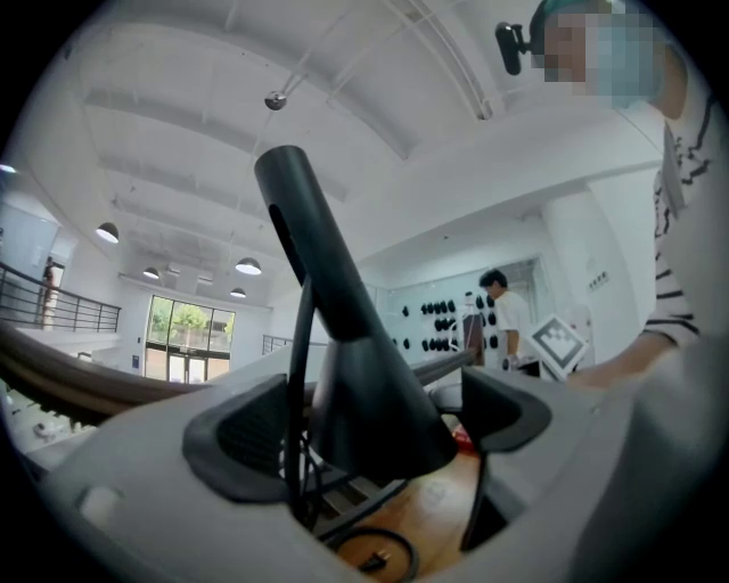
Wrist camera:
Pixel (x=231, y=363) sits 200.3 inches from the camera.
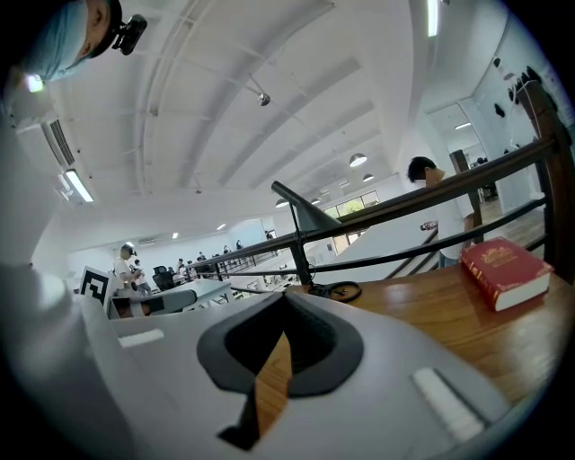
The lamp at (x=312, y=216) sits 20.7 inches from the camera.
